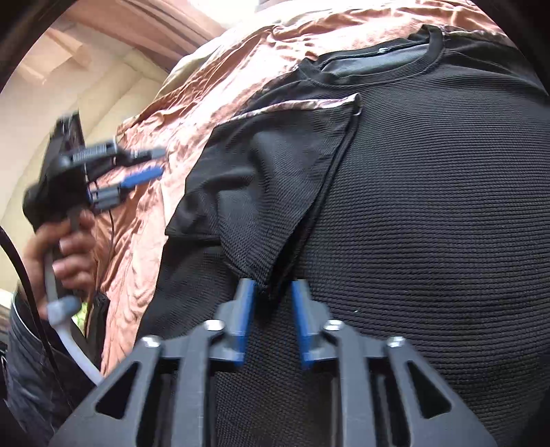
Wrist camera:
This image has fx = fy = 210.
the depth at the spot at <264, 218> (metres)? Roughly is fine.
0.15 metres.
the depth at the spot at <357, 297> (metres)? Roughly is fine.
0.10 metres.
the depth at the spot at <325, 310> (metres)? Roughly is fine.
0.09 metres.
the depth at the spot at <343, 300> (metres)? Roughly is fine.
0.10 metres.
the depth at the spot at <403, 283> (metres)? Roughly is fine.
0.09 metres.
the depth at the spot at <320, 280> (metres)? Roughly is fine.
0.11 metres.
